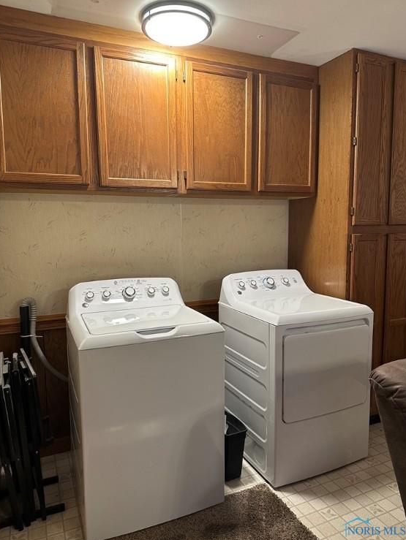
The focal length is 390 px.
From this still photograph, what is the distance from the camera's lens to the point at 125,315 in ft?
6.70

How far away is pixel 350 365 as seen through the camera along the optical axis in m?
2.16

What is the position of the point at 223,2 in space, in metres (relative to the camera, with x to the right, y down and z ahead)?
(0.09, -1.24, 1.78)

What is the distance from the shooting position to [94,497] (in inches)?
66.6

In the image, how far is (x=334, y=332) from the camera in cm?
209

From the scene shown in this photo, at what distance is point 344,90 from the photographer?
2383mm

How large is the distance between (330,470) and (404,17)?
244 cm

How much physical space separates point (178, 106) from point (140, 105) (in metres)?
0.22

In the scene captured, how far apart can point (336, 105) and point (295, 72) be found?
35 cm

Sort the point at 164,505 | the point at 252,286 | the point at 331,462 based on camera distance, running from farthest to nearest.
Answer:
the point at 252,286
the point at 331,462
the point at 164,505

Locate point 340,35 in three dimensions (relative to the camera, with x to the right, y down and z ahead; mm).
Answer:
(759, -1296, 2121)

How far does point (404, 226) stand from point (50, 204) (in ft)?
7.49

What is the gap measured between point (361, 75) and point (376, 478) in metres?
2.33

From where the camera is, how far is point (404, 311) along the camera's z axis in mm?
2648

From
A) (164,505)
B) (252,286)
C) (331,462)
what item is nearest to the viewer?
(164,505)

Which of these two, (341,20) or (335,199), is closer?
(341,20)

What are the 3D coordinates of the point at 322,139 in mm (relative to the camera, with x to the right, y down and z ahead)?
(799, -873, 2578)

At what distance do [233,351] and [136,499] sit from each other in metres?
0.97

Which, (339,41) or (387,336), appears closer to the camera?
(339,41)

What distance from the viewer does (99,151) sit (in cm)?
207

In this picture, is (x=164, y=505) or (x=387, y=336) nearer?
(x=164, y=505)

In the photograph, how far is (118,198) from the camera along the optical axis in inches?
96.4

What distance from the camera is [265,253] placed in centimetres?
293
